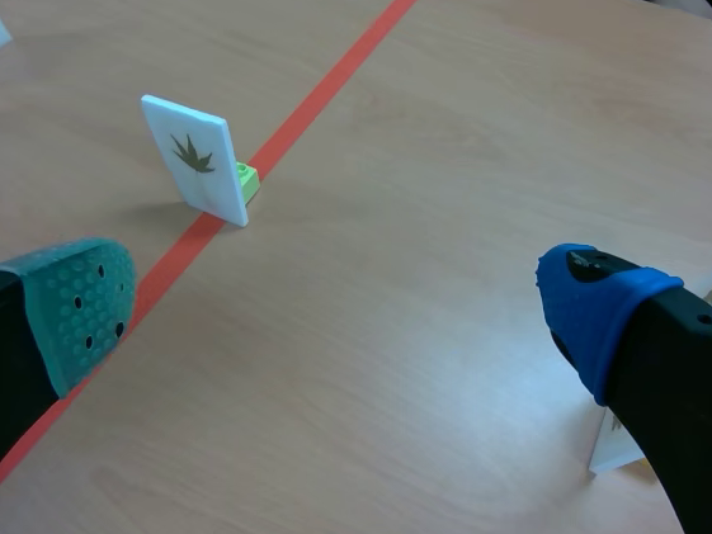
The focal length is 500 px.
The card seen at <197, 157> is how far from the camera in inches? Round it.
12 inches
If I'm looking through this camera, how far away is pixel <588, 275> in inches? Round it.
4 inches
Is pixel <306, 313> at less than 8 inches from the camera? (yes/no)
no
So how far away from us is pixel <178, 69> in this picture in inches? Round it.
18 inches
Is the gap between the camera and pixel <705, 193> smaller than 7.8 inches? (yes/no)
no
